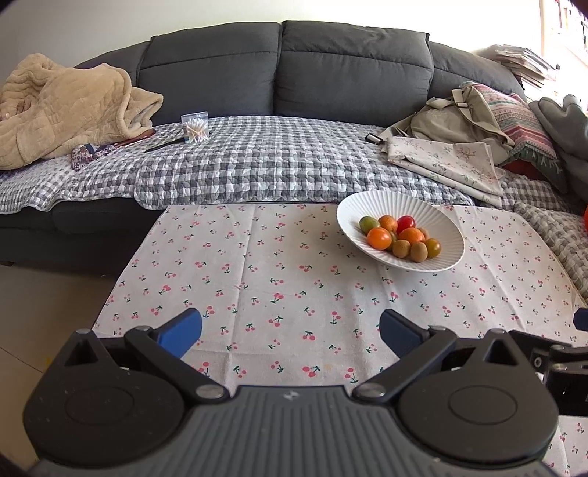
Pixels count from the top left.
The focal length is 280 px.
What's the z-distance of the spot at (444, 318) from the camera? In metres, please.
roughly 0.31 meters
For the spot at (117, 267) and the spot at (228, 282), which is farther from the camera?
the spot at (117, 267)
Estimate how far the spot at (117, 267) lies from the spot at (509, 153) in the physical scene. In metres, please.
roughly 1.17 meters
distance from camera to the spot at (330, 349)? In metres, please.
roughly 0.29 meters
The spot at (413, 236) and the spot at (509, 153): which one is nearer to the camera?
the spot at (413, 236)
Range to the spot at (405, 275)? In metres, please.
roughly 0.38 meters
